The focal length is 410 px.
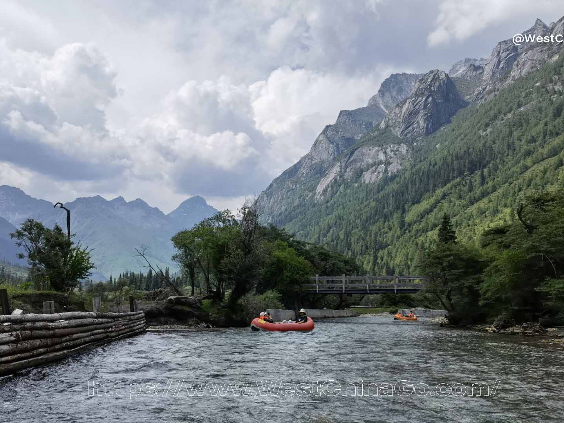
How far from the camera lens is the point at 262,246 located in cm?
4717

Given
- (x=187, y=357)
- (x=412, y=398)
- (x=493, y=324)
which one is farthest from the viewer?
(x=493, y=324)

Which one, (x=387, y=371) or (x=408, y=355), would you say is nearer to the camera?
(x=387, y=371)

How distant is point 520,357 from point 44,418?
18.5 m

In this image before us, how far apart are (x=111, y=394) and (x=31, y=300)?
19.4 metres

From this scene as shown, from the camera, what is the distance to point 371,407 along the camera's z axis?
9.67 meters

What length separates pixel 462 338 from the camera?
28.4 m

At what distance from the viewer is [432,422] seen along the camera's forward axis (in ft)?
28.2

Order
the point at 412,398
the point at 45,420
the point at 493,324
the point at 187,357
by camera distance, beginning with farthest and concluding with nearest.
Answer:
the point at 493,324, the point at 187,357, the point at 412,398, the point at 45,420

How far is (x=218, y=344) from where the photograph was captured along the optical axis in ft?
76.4

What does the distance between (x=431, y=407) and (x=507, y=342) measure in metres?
19.1

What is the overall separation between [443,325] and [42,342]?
43320mm

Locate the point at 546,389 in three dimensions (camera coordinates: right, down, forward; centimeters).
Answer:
(722, 488, 1186)

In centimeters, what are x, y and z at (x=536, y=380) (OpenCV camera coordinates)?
(768, 514, 1310)

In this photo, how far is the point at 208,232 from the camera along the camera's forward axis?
165ft

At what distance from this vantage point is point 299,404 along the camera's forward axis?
9891 millimetres

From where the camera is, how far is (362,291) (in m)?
64.3

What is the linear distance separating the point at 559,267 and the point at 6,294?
118ft

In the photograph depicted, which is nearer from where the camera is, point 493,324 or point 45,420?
point 45,420

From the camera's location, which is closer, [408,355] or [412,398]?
[412,398]

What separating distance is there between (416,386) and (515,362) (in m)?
7.27

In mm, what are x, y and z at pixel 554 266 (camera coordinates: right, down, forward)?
(20121, 4129, 32158)

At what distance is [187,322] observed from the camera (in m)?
39.1
